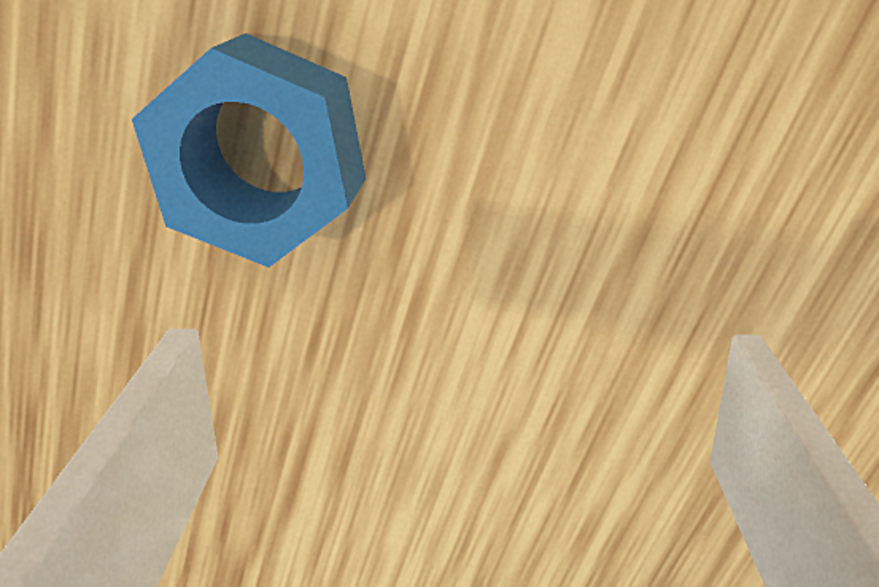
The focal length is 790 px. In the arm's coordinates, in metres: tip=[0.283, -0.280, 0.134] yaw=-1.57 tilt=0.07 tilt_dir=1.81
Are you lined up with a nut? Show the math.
Nut: pixel (205, 174)
Spot straight below the gripper: (487, 234)
Offset right in the picture ≈ -0.049 m
Offset up in the picture ≈ 0.013 m
Picture right, in the arm's axes = (cos(yaw), sin(yaw)) = (cos(-1.57), sin(-1.57)) = (0.001, -1.000)
Picture up, in the arm's axes = (-sin(yaw), cos(yaw)) = (1.000, 0.001)
Move = offset right × picture right + offset up × picture up = -0.049 × (0.001, -1.000) + 0.013 × (1.000, 0.001) = (0.013, 0.049) m
Target = tip + move = (0.283, -0.280) + (0.013, 0.049) = (0.296, -0.231) m
Distance to move = √(0.013² + 0.049²) = 0.051 m
Lined up (within 0.02 m)? 0.051 ≥ 0.02, so no
